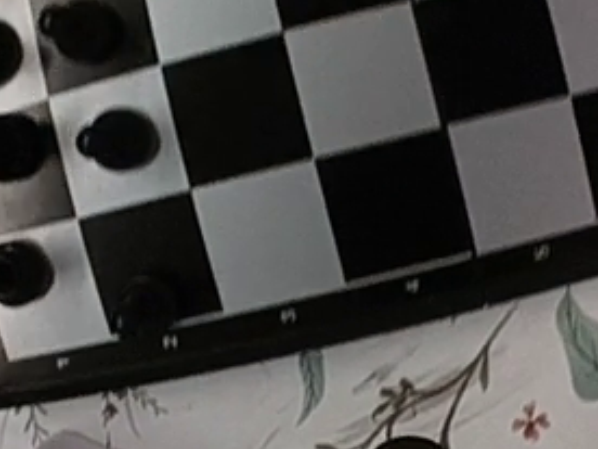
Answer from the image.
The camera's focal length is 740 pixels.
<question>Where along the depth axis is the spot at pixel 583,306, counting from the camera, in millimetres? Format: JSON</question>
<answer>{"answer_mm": 193}</answer>
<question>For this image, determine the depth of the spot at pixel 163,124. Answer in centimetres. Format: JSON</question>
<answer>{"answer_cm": 18.0}</answer>
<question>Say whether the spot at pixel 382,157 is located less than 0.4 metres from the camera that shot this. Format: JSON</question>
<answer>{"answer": true}</answer>
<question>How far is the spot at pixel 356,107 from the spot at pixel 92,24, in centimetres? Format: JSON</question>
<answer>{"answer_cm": 6.9}</answer>
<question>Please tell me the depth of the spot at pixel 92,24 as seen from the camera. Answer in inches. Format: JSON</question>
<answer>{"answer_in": 6.9}</answer>
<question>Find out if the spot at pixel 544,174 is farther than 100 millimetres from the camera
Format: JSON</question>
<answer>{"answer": true}</answer>
